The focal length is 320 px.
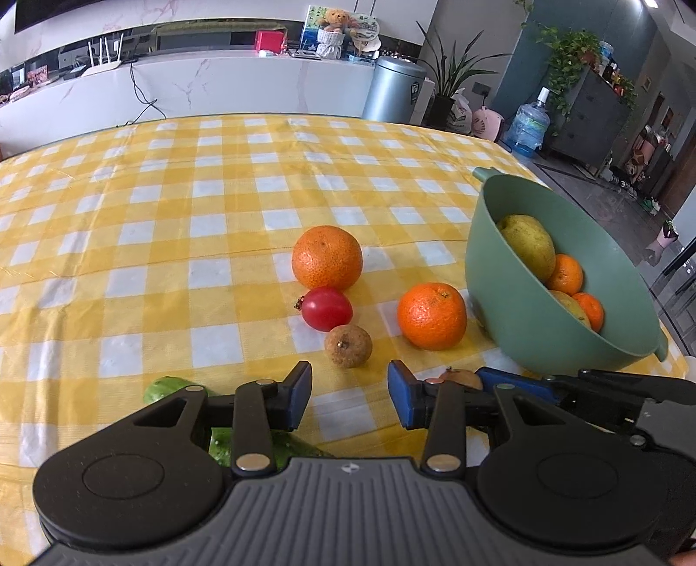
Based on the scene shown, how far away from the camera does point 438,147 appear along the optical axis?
475 mm

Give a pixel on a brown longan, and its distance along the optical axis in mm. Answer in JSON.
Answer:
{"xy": [348, 346], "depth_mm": 178}

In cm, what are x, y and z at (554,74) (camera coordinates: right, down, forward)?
(166.9, -176.5, 179.7)

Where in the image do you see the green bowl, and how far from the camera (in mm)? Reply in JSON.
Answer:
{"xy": [513, 313], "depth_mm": 184}

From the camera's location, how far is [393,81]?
4.256 ft

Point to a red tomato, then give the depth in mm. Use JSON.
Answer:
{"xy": [326, 308], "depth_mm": 192}

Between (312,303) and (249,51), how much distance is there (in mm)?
1715

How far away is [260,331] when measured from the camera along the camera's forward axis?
0.196 m

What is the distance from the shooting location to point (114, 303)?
178mm

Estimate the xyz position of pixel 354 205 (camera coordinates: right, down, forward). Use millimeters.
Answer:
(5, -82, 307)

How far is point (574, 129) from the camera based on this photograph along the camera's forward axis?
2.058 meters

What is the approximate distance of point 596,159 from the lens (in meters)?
2.475

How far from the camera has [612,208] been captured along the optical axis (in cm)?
213.4

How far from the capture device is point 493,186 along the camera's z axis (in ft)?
0.796

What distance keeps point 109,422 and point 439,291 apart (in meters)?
0.213

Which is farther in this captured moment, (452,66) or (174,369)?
(452,66)

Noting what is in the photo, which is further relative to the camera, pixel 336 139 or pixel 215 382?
pixel 336 139

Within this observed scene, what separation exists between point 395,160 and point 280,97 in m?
1.340

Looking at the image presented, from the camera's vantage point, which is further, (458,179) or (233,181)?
(458,179)

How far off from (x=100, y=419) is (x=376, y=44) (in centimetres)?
198.9
